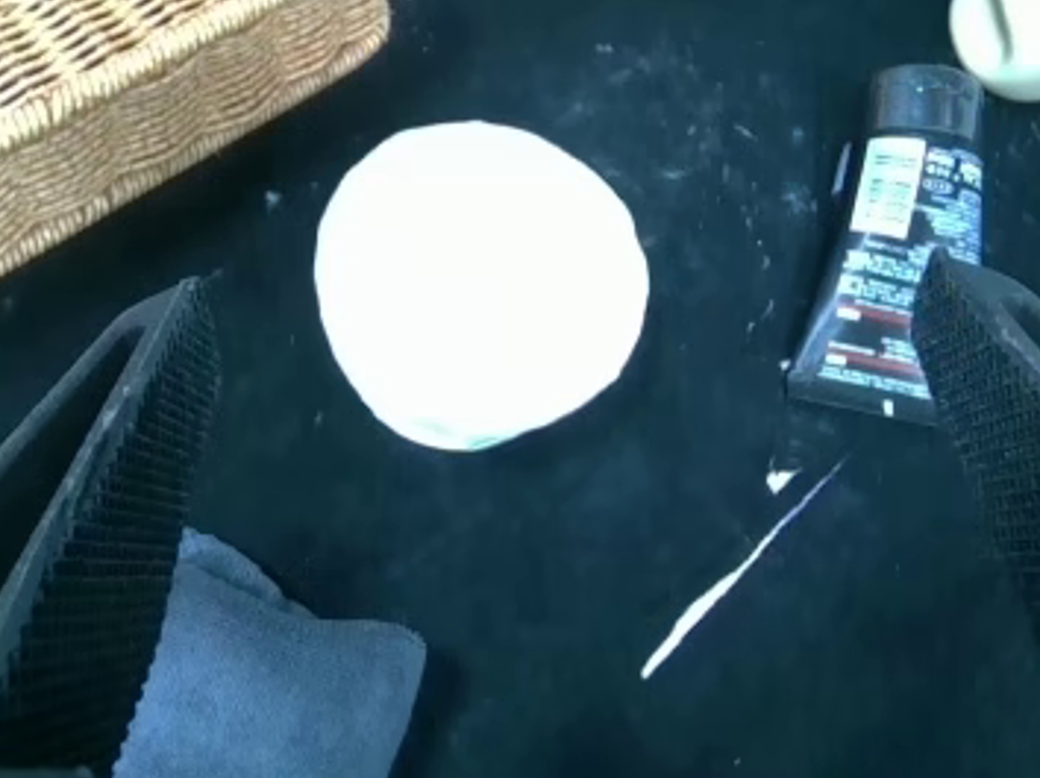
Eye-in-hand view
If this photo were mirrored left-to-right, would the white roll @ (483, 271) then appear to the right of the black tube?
Yes
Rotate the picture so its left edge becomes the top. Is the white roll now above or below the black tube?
Above
